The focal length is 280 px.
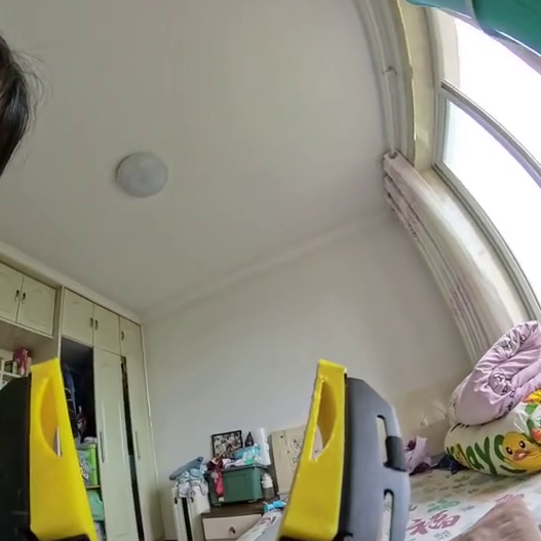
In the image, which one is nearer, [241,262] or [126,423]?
[126,423]

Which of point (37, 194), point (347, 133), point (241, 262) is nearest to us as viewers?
point (37, 194)

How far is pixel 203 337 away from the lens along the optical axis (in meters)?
3.641

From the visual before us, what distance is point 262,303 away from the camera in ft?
12.163

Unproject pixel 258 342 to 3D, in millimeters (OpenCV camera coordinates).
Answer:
(-136, 865, 3444)

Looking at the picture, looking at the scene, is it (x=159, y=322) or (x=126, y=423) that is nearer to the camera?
(x=126, y=423)

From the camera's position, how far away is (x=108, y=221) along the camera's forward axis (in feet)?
8.535

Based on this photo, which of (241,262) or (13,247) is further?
(241,262)

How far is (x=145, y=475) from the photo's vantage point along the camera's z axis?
2.516 metres

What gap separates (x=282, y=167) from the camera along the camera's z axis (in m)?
2.914

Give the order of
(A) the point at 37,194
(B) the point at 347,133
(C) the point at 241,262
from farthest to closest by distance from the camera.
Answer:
(C) the point at 241,262 > (B) the point at 347,133 > (A) the point at 37,194

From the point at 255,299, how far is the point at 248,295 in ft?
0.355

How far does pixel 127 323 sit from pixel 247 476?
8.712 feet

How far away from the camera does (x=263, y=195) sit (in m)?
3.118

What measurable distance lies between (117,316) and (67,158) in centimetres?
229.8

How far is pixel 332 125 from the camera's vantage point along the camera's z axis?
2678 millimetres

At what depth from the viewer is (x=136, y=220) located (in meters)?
2.738

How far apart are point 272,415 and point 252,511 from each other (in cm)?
112.7

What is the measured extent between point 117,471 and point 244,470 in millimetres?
1474

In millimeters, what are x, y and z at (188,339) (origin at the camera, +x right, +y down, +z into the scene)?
(-1100, 909, 3664)

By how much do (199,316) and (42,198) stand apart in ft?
8.114

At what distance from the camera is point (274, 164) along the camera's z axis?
2.853 meters

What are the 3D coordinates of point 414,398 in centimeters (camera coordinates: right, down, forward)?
(157.9, 117.8, 267.4)
